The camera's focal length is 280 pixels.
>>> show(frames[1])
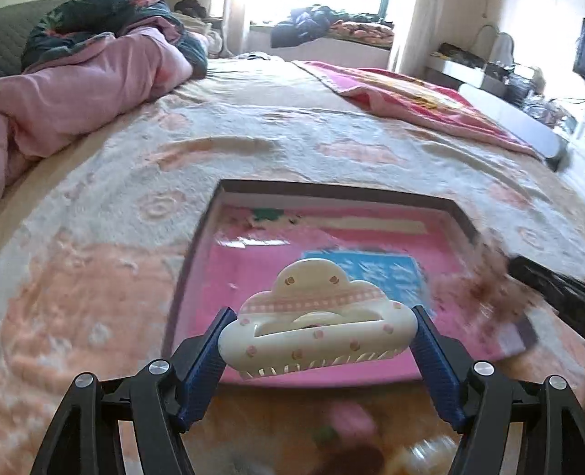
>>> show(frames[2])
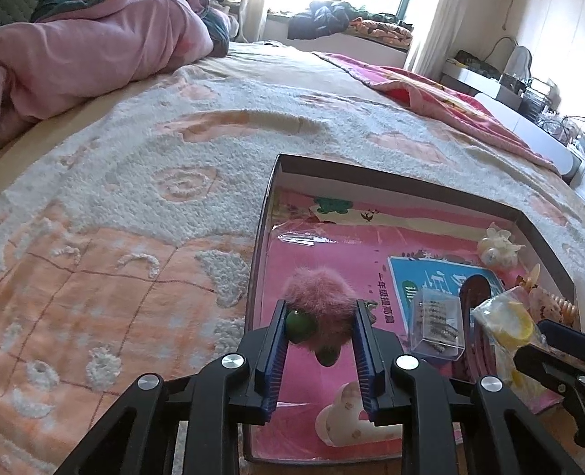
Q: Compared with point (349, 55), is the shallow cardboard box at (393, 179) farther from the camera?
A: No
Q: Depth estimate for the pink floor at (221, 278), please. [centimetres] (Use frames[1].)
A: Approximately 25.0 cm.
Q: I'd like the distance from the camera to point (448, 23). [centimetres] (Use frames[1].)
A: Around 192.5 cm.
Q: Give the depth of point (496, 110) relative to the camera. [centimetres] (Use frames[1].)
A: Looks like 151.0 cm.
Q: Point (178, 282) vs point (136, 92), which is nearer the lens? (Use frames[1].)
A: Closer: point (178, 282)
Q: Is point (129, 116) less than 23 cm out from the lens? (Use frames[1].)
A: No
